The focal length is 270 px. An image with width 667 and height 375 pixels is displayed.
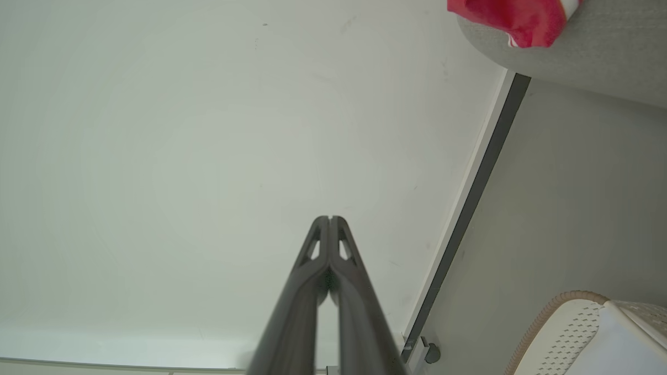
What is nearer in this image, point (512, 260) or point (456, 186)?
point (512, 260)

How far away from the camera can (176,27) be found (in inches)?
20.70

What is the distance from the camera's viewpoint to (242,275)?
83.7 cm

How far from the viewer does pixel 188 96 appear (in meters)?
0.586

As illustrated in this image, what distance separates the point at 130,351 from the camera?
3.218 ft

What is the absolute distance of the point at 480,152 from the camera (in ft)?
2.223

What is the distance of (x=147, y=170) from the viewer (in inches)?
25.88

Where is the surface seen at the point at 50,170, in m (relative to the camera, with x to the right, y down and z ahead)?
(-0.699, -0.044, 0.638)

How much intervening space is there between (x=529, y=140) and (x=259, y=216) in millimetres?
686

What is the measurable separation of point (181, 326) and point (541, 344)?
3.501ft

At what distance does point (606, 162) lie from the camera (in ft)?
1.436

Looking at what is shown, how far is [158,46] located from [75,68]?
0.610 feet

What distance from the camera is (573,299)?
33.1cm

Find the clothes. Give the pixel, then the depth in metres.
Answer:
(504, 8), 0.201 metres

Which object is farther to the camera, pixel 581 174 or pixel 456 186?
pixel 456 186

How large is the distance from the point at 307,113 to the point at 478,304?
26.81 inches

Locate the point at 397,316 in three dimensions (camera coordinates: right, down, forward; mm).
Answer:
(239, 484, 978)
